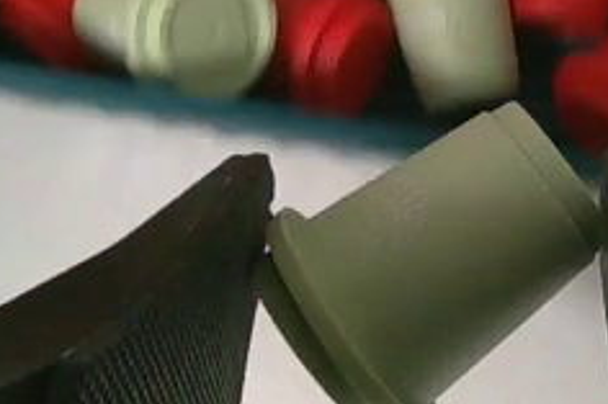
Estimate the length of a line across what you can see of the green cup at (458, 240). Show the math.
True size ≈ 4.5 cm
Endpoints: (304, 364), (564, 157)
Size in the image = √((564 - 304)² + (364 - 157)²) = 332 px
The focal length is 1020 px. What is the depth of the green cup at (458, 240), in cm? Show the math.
Depth = focal length × true size / size in the image = 1020 × 4.5 / 332 = 13.8 cm
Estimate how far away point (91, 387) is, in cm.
7.7
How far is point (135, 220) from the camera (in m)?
0.257
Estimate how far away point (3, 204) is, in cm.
26.0
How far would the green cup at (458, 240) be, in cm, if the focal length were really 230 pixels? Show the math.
Depth = focal length × true size / size in the image = 230 × 4.5 / 332 = 3.1 cm
